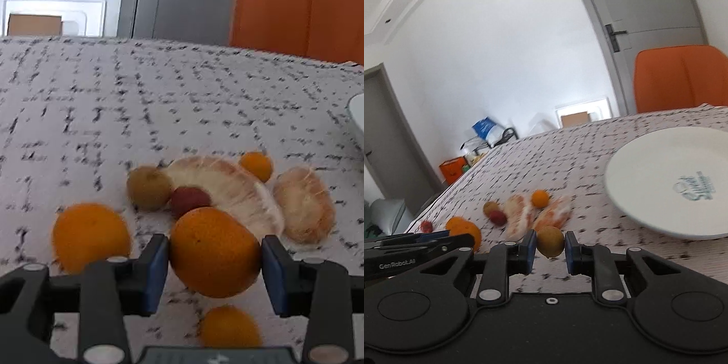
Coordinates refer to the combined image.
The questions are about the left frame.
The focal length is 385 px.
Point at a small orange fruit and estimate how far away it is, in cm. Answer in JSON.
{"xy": [229, 327], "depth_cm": 15.1}
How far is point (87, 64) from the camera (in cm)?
40.1
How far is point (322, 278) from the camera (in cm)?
9.2
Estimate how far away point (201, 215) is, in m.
0.144
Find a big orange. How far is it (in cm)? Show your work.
Location: (214, 252)
Edge pixels: (183, 284), (242, 225)
Span in pixels = √((242 − 183)² + (284 − 225)²) = 83 px
True span ≈ 3.1 cm
Distance from the camera = focal length × true span ÷ span in pixels = 385 × 3.1 ÷ 83 = 14.4 cm
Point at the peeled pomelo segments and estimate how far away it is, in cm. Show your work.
Location: (236, 187)
Edge pixels: (177, 159), (283, 223)
Span in pixels = √((283 − 177)² + (223 − 159)²) = 124 px
True span ≈ 8.2 cm
Distance from the camera = focal length × true span ÷ span in pixels = 385 × 8.2 ÷ 124 = 25.5 cm
